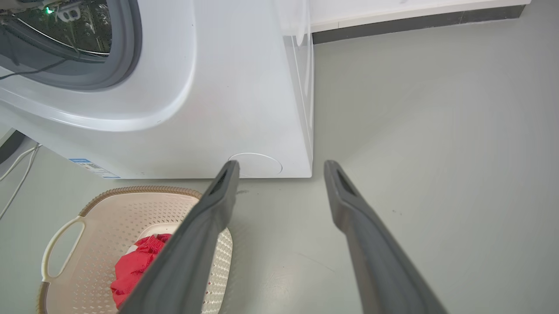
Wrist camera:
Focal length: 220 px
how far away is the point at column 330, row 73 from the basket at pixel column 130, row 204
66.5 centimeters
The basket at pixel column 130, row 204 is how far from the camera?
45.9 centimeters
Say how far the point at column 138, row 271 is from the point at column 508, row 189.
74.2 centimeters
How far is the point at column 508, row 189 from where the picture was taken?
40.6 centimeters
